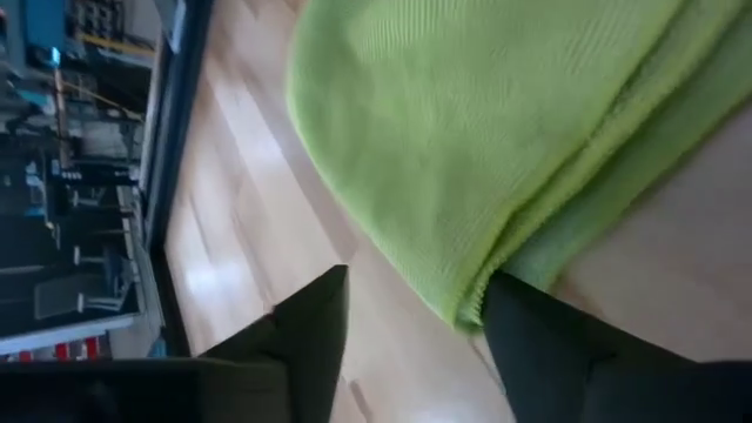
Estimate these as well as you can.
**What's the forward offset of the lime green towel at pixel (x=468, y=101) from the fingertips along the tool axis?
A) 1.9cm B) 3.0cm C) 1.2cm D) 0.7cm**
B

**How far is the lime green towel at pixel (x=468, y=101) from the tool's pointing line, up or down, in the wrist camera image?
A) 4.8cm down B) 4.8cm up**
B

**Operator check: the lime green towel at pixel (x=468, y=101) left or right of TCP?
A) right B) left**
A

